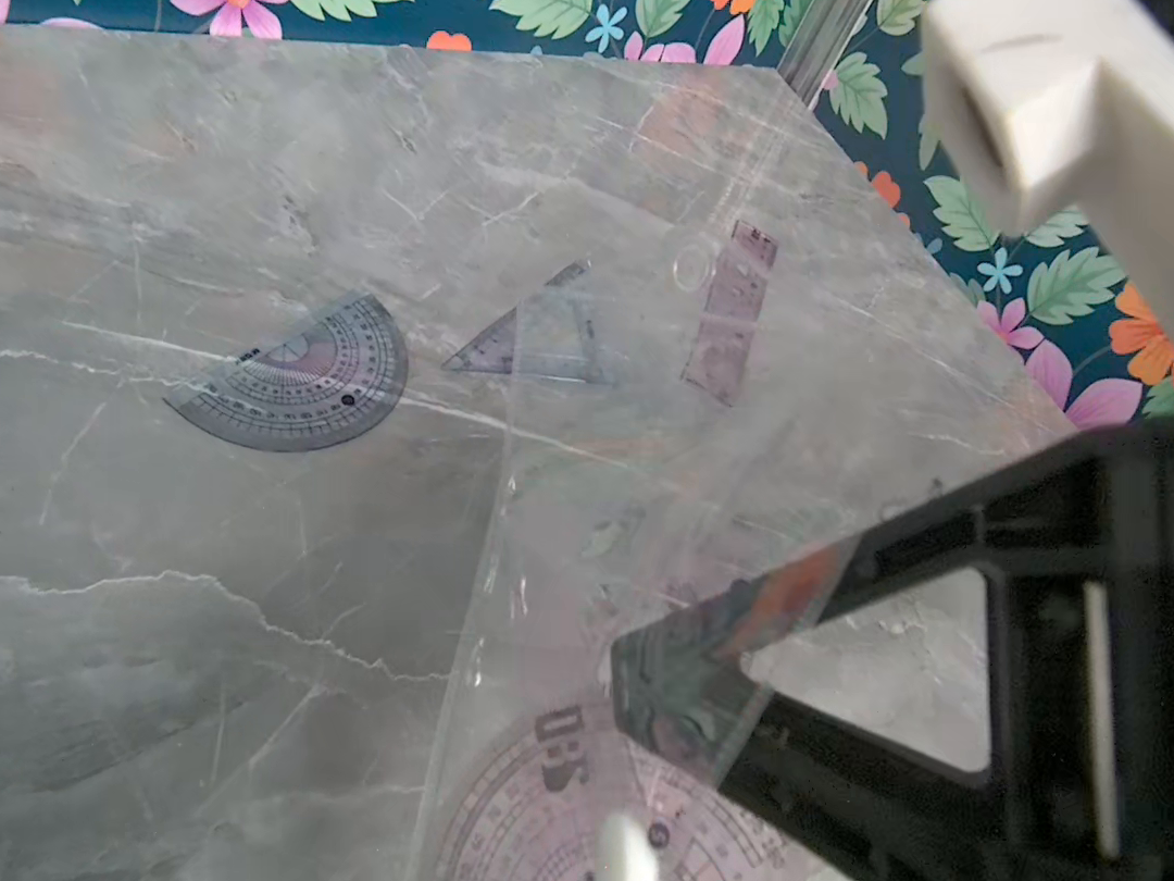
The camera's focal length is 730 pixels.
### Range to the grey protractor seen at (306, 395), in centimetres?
About 29.4 centimetres.

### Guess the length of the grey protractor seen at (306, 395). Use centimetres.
About 8.5 centimetres.

